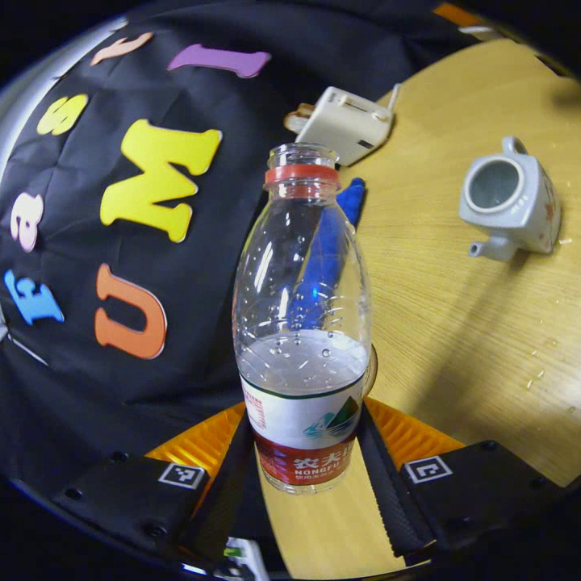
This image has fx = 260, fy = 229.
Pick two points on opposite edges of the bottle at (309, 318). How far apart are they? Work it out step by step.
Physical size: about 5.4 cm
Edge pixels: (232, 318), (369, 318)
Apparent size = 369 - 232 = 137 px
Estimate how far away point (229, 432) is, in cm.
10.2
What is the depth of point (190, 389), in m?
0.75
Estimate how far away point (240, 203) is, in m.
0.59
